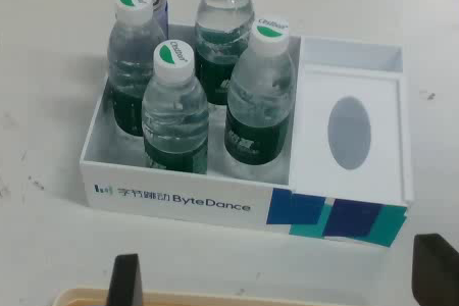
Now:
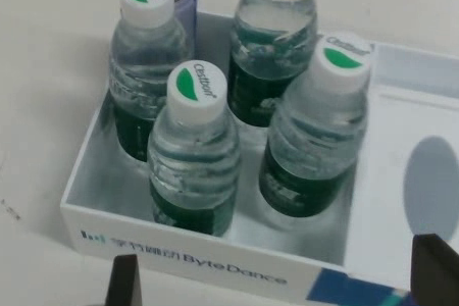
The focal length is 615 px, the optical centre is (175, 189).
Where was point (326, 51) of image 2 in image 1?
[258, 28]
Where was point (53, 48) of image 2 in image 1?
[57, 65]
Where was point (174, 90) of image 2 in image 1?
[158, 59]
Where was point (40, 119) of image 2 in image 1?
[52, 117]
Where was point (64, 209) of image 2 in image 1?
[83, 165]
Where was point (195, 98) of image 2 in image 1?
[173, 62]
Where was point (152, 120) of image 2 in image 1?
[142, 95]
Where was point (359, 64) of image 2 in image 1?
[281, 34]
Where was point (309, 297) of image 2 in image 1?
[268, 221]
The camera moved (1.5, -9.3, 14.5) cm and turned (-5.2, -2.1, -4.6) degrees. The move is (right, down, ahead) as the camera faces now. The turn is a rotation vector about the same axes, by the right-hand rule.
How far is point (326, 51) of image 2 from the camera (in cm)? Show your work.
In image 1: (258, 28)
Lens distortion: small
With the camera's turn undone = (258, 28) rotated by (5.2, 2.1, 4.6) degrees = (299, -26)
Disparity in y = -26 - 51 = -77 px
Pixels from centre = -26 - 189 = -215 px
Depth = (focal length · move down - pixels from centre · move ahead) / disparity = (615 · (-9.3) - (-215) · 14.5) / (-77) = (-5719.5 - (-3117.5)) / (-77) = -2602 / (-77) = 33.8 cm
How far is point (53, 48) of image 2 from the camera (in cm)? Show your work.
In image 1: (57, 65)
Lens distortion: small
With the camera's turn undone = (57, 65) rotated by (5.2, 2.1, 4.6) degrees = (90, -2)
Disparity in y = -2 - 48 = -50 px
Pixels from centre = -2 - 189 = -191 px
Depth = (focal length · move down - pixels from centre · move ahead) / disparity = (615 · (-9.3) - (-191) · 14.5) / (-50) = (-5719.5 - (-2769.5)) / (-50) = -2950 / (-50) = 59.0 cm
